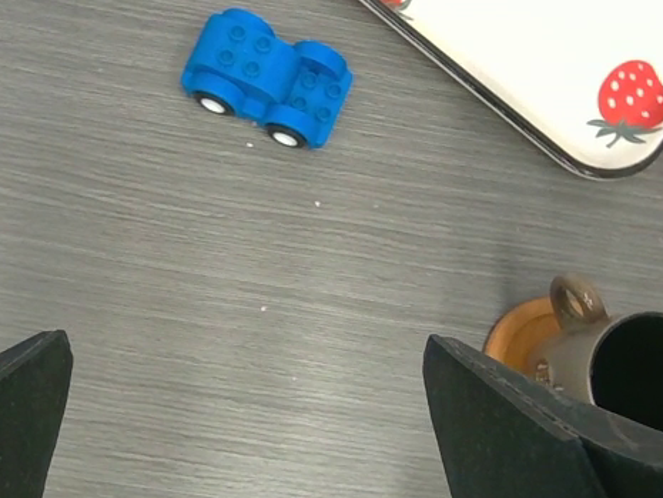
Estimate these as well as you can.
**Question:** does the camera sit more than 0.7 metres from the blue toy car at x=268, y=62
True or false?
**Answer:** False

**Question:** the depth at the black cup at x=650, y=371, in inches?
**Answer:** Approximately 13.4 inches

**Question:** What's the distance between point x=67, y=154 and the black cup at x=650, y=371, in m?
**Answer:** Approximately 0.350 metres

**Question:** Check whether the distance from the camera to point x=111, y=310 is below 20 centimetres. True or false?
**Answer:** False

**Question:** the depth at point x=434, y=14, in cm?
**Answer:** Approximately 41.6 centimetres

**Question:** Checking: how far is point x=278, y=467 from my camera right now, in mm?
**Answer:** Approximately 358 millimetres

